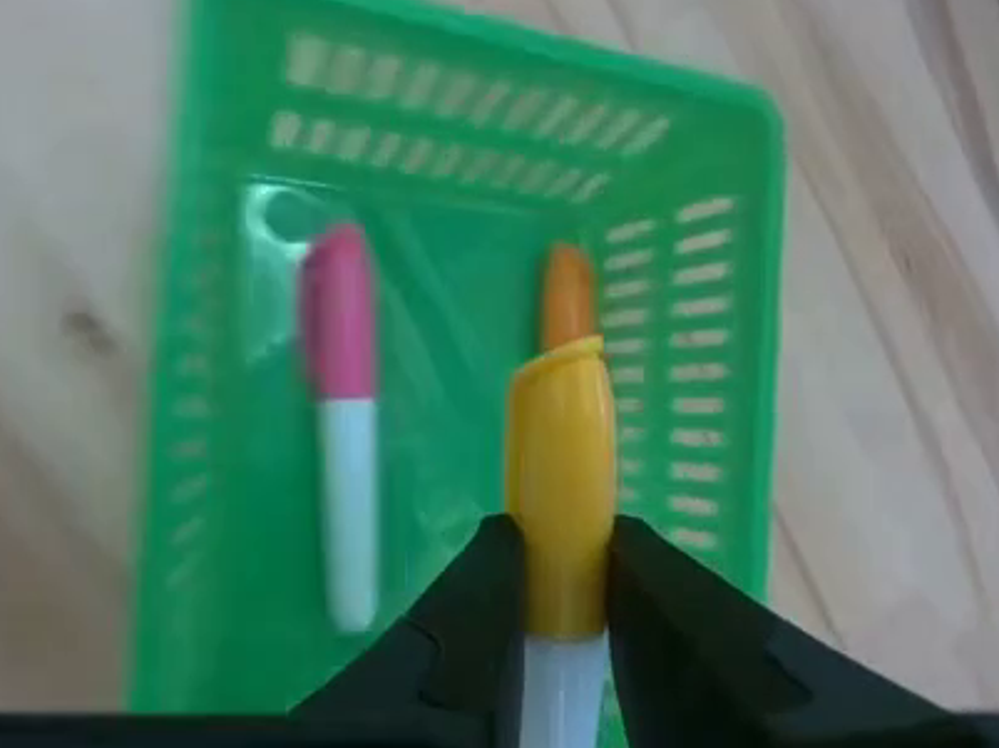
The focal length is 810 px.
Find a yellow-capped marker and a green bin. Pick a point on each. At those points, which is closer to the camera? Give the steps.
Yellow-capped marker: pixel (560, 490), depth ~ 9.7 cm
Green bin: pixel (460, 329), depth ~ 19.3 cm
Depths: 9.7 < 19.3
Closer: yellow-capped marker
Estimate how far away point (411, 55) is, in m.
0.140
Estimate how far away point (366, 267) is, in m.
0.179
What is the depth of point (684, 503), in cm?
17.2
